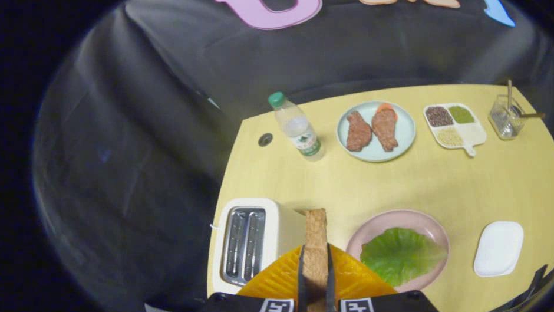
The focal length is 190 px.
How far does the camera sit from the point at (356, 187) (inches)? 16.4
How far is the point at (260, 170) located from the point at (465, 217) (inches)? 22.5
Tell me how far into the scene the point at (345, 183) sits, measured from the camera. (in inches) 17.2
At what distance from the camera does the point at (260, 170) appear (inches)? 23.4
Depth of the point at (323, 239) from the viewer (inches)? 4.5
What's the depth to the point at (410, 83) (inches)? 22.9
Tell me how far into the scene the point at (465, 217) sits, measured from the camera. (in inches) 9.2
